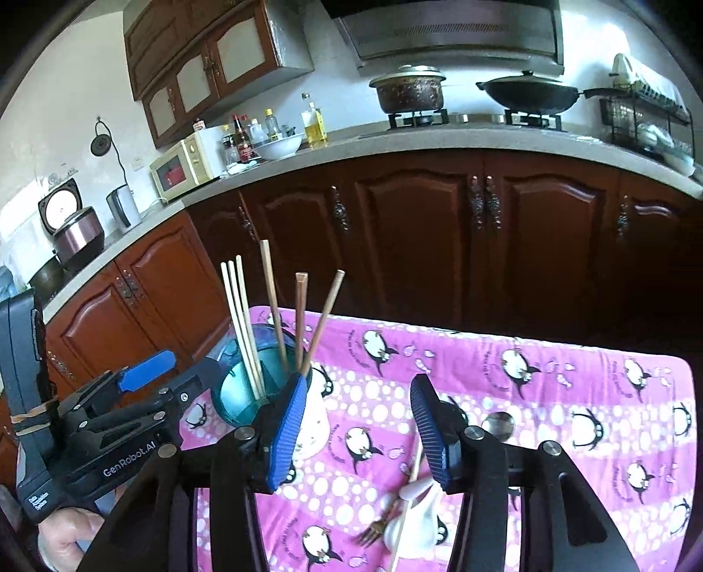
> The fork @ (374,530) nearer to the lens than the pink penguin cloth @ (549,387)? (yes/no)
yes
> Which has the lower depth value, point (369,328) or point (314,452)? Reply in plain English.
Point (314,452) is nearer the lens.
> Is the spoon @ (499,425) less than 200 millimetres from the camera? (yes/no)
no
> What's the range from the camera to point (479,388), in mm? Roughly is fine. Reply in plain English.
Looks like 304 millimetres.
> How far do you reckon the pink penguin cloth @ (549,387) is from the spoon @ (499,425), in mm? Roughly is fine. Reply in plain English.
Straight line: 80 millimetres.
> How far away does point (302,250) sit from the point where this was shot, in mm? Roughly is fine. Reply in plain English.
931 millimetres or so.
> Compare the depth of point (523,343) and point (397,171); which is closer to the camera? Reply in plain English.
The closer one is point (523,343).
